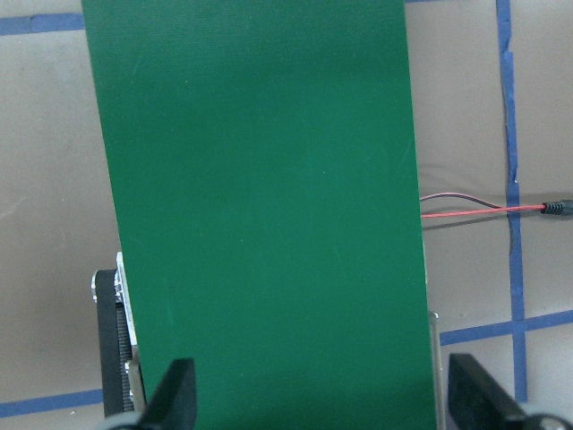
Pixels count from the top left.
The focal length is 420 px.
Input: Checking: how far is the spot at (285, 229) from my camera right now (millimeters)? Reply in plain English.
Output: The spot at (285, 229) sits 205 mm from the camera.
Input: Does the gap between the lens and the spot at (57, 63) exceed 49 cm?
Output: No.
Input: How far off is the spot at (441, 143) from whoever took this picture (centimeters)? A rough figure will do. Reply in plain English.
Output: The estimated depth of the spot at (441, 143) from the camera is 28 cm.
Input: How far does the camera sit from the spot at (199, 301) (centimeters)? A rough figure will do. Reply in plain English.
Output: The camera is separated from the spot at (199, 301) by 20 cm.
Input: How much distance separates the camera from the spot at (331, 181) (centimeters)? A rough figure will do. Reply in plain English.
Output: The estimated depth of the spot at (331, 181) from the camera is 20 cm.
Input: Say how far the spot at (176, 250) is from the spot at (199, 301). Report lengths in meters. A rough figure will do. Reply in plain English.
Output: The spot at (176, 250) and the spot at (199, 301) are 0.03 m apart.
